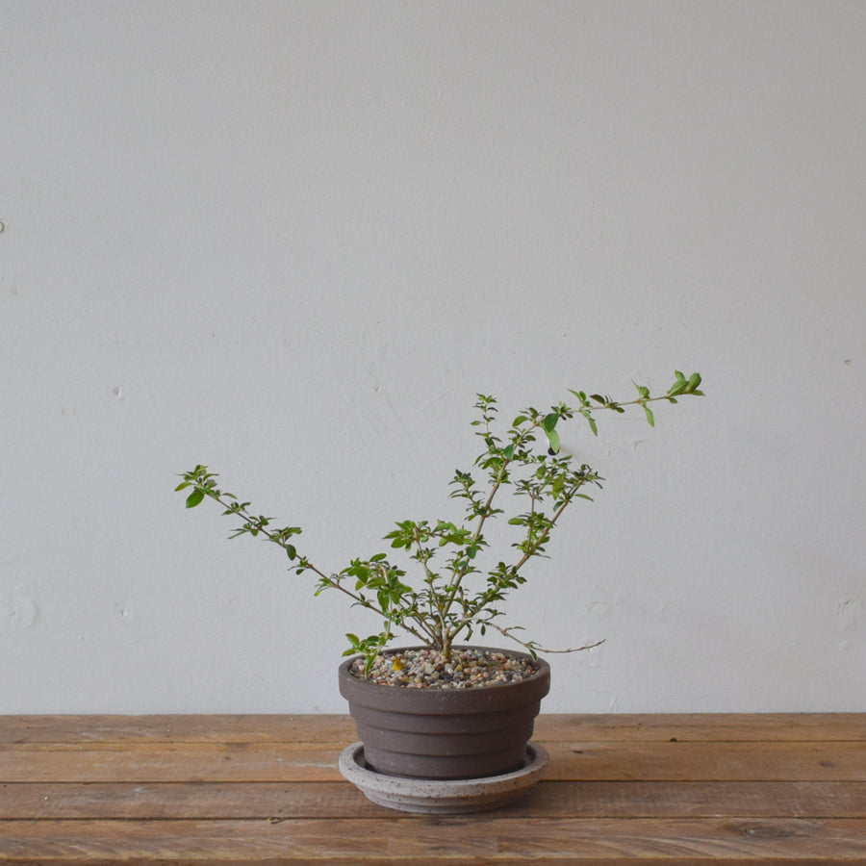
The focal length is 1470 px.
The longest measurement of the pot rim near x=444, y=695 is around 5.8 inches.
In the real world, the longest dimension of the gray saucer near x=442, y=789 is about 5.3 inches.
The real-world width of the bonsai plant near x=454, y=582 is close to 14.0 inches.
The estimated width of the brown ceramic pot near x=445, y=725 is 4.9 inches.
